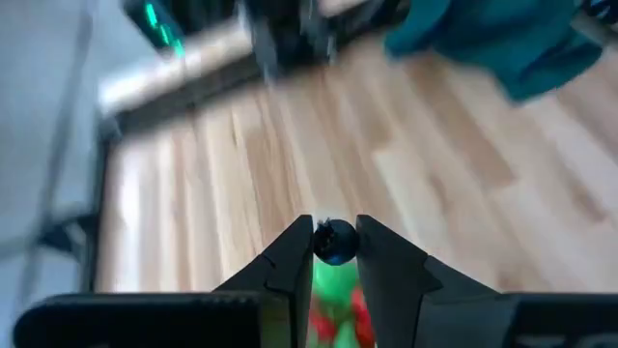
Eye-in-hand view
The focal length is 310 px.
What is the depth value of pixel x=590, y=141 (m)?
0.325 m
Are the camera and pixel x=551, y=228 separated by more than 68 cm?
Nope
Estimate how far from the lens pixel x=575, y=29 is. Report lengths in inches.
14.0 in
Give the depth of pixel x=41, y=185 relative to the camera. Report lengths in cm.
193.9 cm
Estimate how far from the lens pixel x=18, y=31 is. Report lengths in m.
3.060 m
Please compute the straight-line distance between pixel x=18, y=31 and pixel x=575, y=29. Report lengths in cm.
436.8 cm
